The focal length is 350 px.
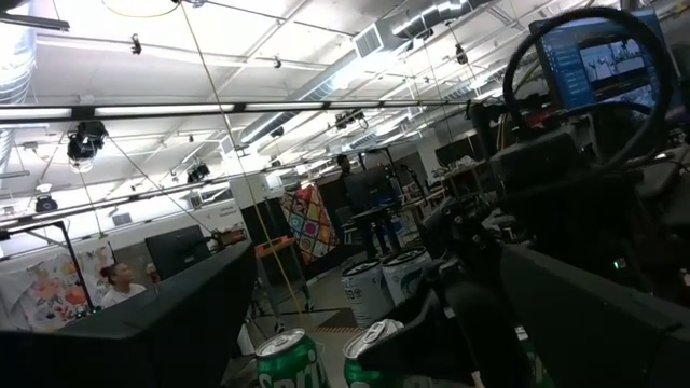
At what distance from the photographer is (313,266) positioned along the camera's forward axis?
5.518 meters

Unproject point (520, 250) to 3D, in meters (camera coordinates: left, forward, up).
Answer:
(-0.049, 0.099, -0.015)

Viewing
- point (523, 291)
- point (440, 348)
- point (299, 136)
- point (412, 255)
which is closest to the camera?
point (523, 291)

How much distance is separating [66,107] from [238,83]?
2.042m

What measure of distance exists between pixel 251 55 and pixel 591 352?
3.976m

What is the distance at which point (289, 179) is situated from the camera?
5.236 m

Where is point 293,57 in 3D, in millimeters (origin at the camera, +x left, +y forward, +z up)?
(616, 3950, 1583)

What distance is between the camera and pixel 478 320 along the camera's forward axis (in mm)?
190

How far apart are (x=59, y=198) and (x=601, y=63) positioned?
518.4cm

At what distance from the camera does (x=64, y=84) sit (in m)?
2.990

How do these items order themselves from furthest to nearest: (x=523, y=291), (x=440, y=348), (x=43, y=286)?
(x=43, y=286) → (x=440, y=348) → (x=523, y=291)

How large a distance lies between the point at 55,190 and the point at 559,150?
5259 mm

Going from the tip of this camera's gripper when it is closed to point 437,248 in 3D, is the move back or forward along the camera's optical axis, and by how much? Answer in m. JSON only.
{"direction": "forward", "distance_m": 0.156}

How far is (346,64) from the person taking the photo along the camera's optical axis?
158.71 inches

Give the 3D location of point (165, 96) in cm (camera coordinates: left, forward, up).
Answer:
(194.9, 370.3, 107.5)

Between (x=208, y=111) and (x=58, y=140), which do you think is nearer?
(x=208, y=111)

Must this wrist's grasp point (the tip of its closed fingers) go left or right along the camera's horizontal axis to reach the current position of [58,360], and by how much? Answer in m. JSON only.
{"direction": "left", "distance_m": 0.045}

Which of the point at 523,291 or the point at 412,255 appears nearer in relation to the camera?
the point at 523,291

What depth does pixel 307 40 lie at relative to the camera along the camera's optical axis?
3742 mm

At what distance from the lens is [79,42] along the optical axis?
264.9cm

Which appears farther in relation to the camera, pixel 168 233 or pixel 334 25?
pixel 334 25

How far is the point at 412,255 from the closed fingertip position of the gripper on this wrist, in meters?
0.289

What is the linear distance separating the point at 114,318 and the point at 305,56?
4302 mm

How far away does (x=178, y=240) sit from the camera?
3098mm

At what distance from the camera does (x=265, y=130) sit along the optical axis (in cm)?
513.3

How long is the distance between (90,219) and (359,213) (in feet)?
10.790

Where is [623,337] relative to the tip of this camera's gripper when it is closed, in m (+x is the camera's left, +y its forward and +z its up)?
(-0.041, -0.045, -0.007)
